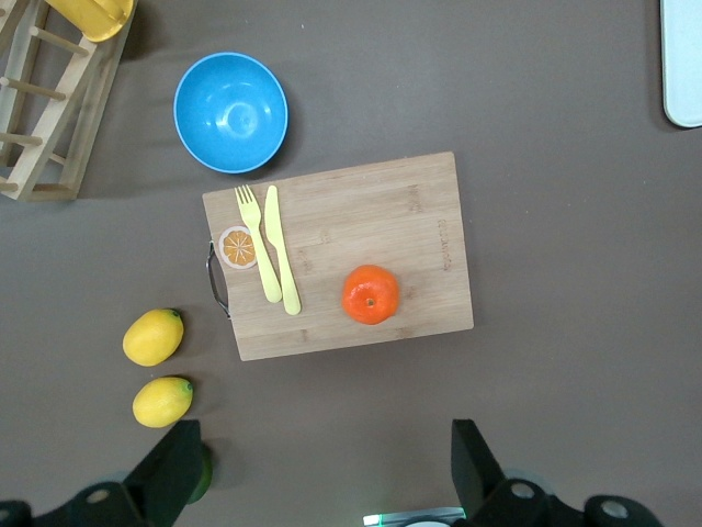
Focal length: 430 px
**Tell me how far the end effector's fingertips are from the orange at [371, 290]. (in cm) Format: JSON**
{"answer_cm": 34.8}

